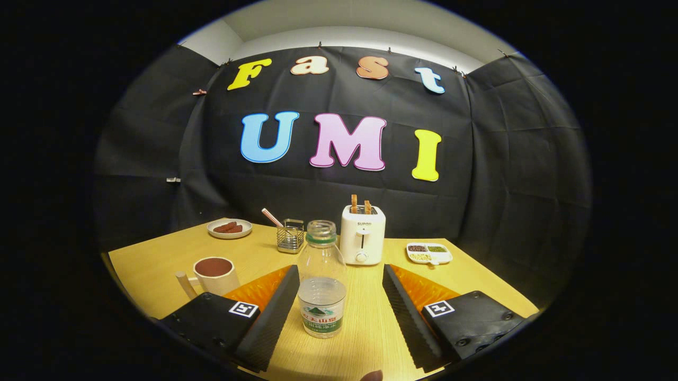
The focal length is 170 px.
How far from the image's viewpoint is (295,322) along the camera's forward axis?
0.224m

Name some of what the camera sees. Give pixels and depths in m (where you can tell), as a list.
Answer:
- cream cup (214, 275)
- wire holder (291, 236)
- wooden table (371, 323): 0.238 m
- white toaster (362, 235): 0.443 m
- clear plastic bottle (321, 280)

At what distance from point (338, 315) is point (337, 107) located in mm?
907

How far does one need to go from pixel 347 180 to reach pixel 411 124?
1.571 feet

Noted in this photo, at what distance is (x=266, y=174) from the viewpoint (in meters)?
0.799

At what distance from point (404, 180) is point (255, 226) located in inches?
30.17

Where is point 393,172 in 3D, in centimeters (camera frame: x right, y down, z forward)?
(24.2, -13.4, 79.3)

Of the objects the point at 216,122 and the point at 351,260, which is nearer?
the point at 351,260

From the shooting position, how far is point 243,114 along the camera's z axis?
30.25 inches

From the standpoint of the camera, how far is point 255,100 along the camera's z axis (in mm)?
759

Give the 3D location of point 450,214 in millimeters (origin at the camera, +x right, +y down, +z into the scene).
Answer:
(589, 104, 819)

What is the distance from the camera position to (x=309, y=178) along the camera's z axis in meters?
0.799

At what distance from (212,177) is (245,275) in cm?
78.7

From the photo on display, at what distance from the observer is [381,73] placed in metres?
0.738

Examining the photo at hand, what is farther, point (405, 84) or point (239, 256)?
point (405, 84)

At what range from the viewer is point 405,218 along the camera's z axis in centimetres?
81.5

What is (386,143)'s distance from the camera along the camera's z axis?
30.71 inches
